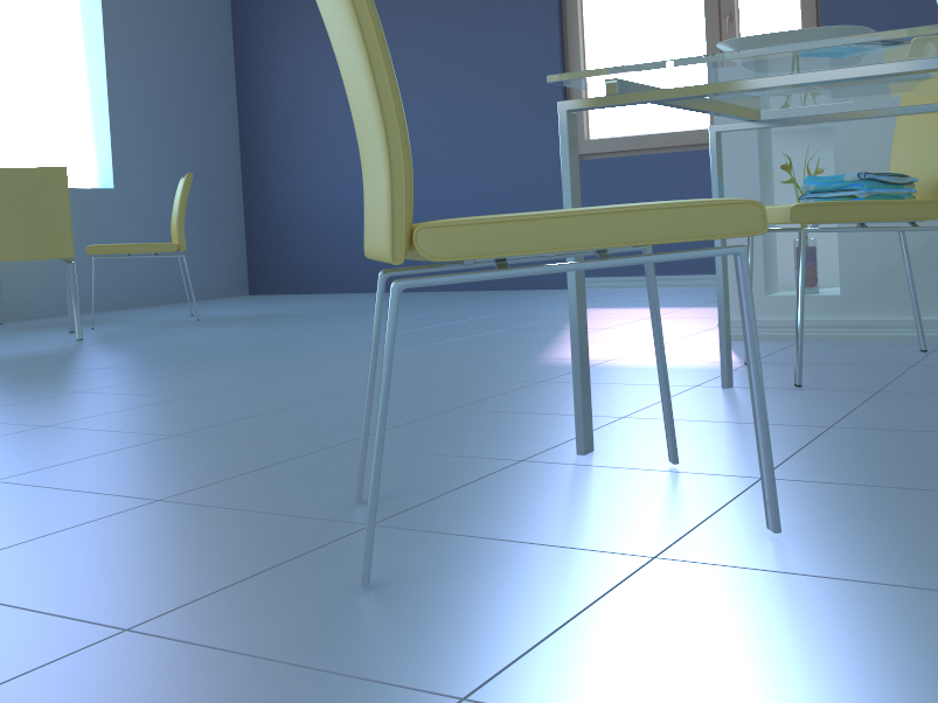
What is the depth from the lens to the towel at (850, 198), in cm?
234.5
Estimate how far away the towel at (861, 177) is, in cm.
234.0
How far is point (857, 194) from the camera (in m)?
2.327
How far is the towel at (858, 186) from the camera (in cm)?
234.2
